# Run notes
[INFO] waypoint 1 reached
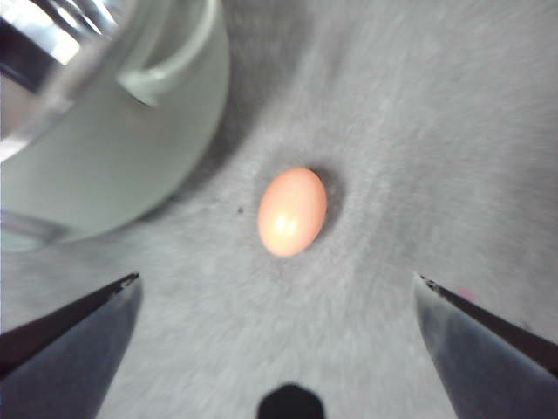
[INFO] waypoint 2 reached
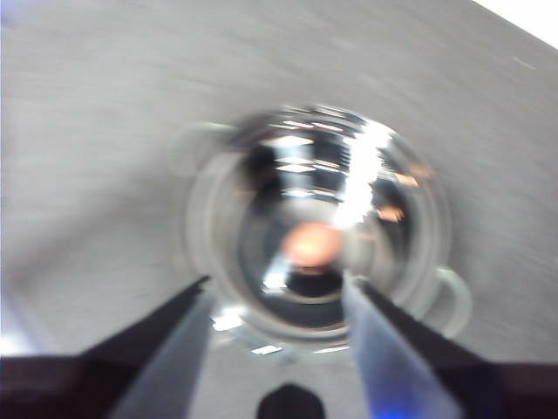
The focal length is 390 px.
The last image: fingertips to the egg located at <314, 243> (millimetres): 284
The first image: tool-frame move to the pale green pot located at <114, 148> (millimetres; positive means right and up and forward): -93, 25, 105
